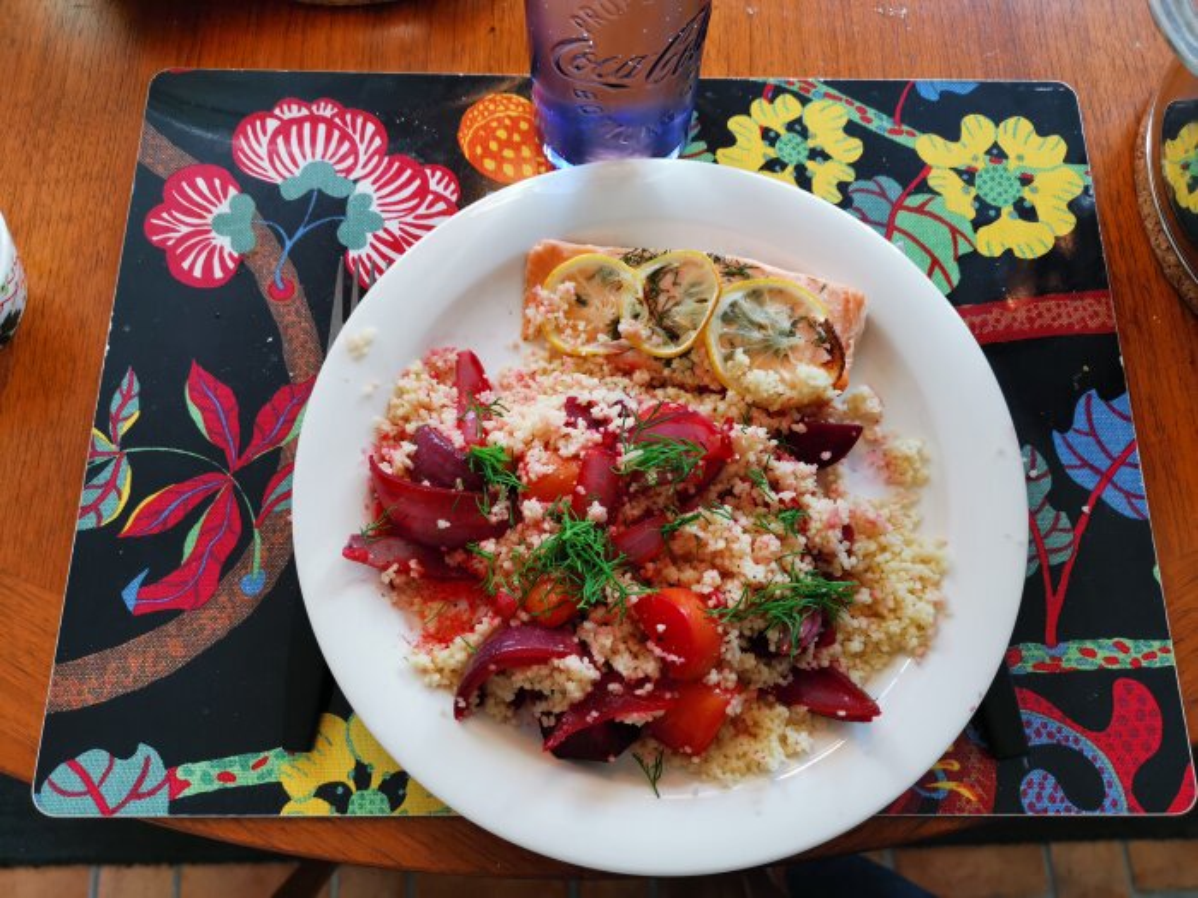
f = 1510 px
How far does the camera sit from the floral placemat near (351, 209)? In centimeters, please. Roughly 61.9 centimeters.
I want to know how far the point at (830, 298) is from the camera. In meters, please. Its depth is about 0.566 meters.
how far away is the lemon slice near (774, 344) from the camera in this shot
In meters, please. The camera is 0.562 meters from the lemon slice near (774, 344).
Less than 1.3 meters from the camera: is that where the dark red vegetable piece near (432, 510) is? Yes.
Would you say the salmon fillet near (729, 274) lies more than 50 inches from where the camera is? No.
